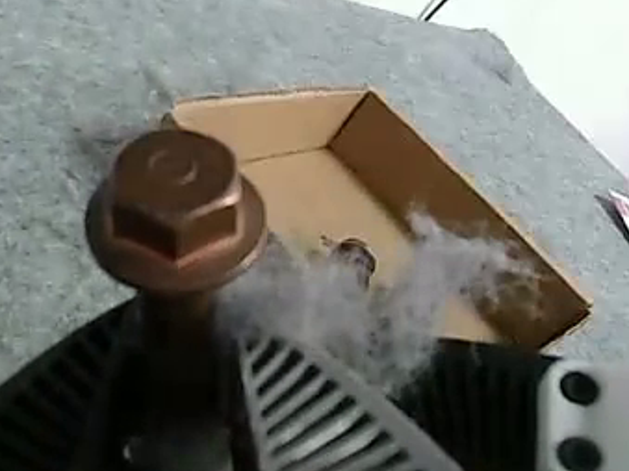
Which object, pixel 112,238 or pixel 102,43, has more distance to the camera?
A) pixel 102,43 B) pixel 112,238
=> A
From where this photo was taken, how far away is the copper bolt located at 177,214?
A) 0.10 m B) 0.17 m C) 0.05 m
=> A
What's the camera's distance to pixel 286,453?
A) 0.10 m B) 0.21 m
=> A
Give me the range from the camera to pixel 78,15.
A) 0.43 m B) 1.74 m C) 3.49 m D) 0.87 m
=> A
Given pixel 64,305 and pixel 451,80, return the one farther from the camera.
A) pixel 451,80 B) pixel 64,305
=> A
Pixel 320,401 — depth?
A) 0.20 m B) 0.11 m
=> B
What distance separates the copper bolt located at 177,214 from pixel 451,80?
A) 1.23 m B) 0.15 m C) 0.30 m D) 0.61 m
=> D
